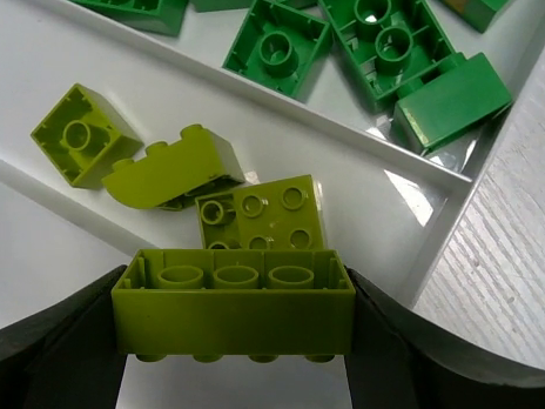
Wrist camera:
[request] Work out how far point (179, 15) is from the camera's viewpoint.
A. 0.203 meters B. 0.066 meters C. 0.116 meters D. 0.357 meters
[reply] A
[request] Who's closer to the camera, point (473, 377) or point (242, 233)?
A. point (242, 233) B. point (473, 377)
[reply] B
[request] how far away is point (372, 126) from the camera in this shot
A. 0.190 meters B. 0.500 meters C. 0.308 meters
[reply] A
[request] Range to point (206, 202)?
A. 0.179 meters B. 0.378 meters
[reply] A
[request] From where the camera is, is point (18, 74) the more distant one compared to point (463, 19)?
A. Yes B. No
[reply] A
